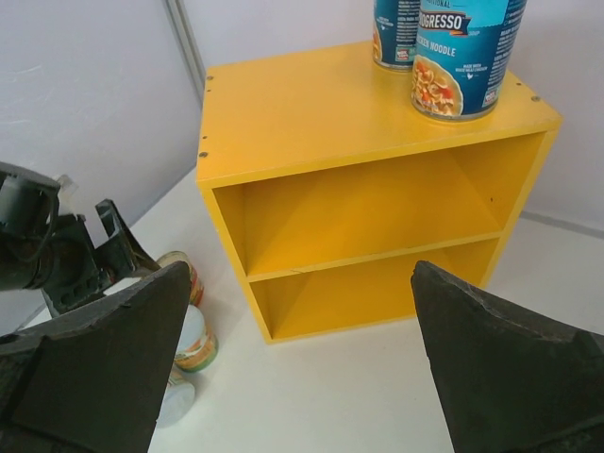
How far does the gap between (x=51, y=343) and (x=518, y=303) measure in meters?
0.661

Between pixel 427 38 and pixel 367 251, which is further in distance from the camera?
pixel 367 251

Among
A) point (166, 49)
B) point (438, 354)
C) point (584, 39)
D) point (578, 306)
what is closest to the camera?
point (438, 354)

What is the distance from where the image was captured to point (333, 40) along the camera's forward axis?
685mm

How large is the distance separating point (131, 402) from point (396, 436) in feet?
1.585

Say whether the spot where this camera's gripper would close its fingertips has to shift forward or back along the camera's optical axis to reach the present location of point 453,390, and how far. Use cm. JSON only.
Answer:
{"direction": "back", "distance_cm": 4.0}

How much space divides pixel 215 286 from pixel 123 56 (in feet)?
1.648

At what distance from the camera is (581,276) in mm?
611

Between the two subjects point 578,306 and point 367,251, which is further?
point 578,306

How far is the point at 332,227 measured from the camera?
0.492 meters

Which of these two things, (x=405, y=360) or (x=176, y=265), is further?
(x=405, y=360)

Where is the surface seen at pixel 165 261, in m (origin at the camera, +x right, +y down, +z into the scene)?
(-0.232, 0.059, 0.612)

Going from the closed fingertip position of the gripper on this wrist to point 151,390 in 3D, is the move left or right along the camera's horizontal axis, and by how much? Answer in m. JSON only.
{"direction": "left", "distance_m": 0.045}

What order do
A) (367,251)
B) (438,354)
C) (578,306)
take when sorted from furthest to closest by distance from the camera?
(578,306) > (367,251) > (438,354)

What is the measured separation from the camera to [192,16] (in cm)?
80.8

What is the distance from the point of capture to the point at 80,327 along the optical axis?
82 millimetres

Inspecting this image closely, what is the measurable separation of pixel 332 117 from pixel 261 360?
0.390 m

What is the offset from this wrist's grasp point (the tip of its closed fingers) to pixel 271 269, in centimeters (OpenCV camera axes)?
(-4.0, 3.6, 30.7)

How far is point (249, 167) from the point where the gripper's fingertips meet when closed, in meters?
0.210

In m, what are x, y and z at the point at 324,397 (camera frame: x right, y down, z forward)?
(0.027, 0.247, 0.529)

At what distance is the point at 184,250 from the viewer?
2.454 feet

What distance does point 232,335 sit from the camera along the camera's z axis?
61.1 cm

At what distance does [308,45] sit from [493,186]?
0.461 metres

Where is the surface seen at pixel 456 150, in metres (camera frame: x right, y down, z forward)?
(0.224, -0.112, 0.544)

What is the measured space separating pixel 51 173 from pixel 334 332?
0.598m

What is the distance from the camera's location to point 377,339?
1.901ft

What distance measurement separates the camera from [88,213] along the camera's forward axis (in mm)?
778
